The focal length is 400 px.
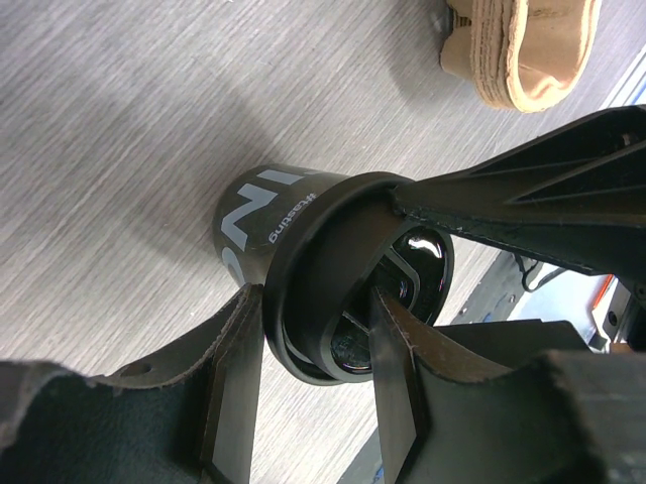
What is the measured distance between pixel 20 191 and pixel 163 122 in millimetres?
62

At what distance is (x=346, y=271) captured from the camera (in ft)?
0.41

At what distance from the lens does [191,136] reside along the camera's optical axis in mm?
188

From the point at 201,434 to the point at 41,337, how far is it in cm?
15.3

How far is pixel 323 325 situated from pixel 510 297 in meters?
0.41

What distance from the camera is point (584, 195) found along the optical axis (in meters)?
0.11

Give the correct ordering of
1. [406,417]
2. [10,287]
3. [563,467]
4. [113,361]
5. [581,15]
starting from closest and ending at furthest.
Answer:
[563,467] < [406,417] < [10,287] < [113,361] < [581,15]

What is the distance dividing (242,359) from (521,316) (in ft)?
1.65

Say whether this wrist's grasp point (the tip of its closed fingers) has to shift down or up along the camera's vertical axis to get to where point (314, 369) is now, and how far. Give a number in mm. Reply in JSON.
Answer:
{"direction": "down", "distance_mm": 29}

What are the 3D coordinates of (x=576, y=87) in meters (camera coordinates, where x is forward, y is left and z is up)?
(0.410, -0.265, 0.164)

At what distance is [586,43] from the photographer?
10.36 inches

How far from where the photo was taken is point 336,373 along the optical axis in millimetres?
141

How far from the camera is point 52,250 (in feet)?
0.55

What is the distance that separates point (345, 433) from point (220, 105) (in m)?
0.30

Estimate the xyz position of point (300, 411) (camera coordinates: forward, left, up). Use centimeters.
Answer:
(30.6, 1.8, -13.0)

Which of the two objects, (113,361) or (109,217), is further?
(113,361)

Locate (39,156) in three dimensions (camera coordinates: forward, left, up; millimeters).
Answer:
(154, 112, 34)

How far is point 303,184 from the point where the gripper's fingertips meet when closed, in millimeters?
44

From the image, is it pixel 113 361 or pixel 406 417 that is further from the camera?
pixel 113 361

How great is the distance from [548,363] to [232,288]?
20.8 centimetres

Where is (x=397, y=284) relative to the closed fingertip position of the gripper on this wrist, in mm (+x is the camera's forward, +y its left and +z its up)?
(2, -31, 3)

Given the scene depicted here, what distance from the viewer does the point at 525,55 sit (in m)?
0.28

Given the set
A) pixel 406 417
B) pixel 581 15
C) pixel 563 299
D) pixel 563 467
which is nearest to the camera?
pixel 563 467

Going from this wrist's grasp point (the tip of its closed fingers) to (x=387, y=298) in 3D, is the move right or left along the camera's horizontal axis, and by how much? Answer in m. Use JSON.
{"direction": "right", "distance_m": 0.023}

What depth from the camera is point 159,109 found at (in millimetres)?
175

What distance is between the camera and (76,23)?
0.485ft

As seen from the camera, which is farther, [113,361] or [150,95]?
[113,361]
